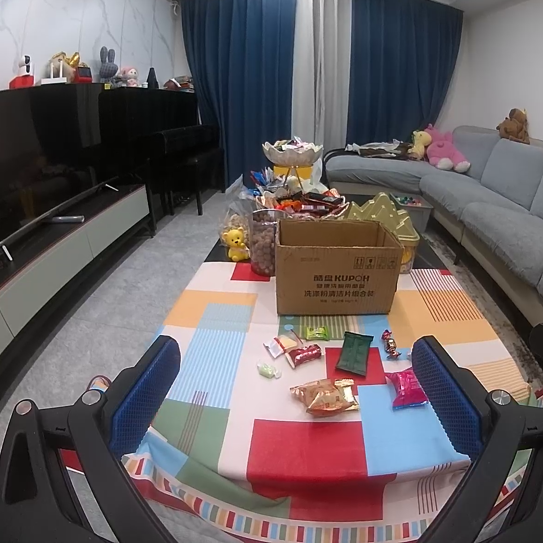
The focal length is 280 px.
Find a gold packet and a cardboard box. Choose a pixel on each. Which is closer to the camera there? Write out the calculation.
Gold packet: pixel (326, 396), depth ~ 34.7 cm
Cardboard box: pixel (333, 267), depth ~ 50.3 cm
Compare the depths: 34.7 < 50.3
Closer: gold packet
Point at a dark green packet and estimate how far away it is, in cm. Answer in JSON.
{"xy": [354, 354], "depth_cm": 45.5}
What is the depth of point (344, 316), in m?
0.56
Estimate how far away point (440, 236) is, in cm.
192.9
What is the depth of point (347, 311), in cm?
55.4
